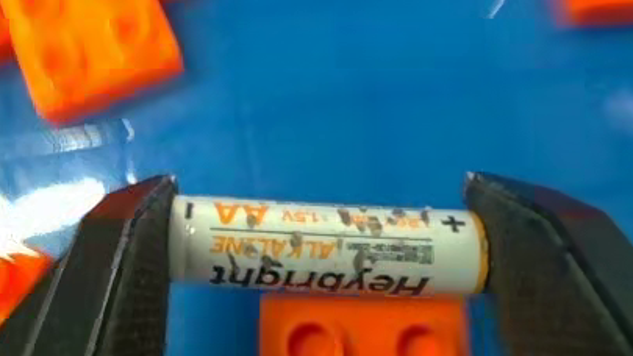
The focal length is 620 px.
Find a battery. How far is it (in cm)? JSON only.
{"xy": [327, 249], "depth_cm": 9.3}
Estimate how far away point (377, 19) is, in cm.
14.3
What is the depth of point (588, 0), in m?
0.13
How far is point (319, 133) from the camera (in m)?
0.13
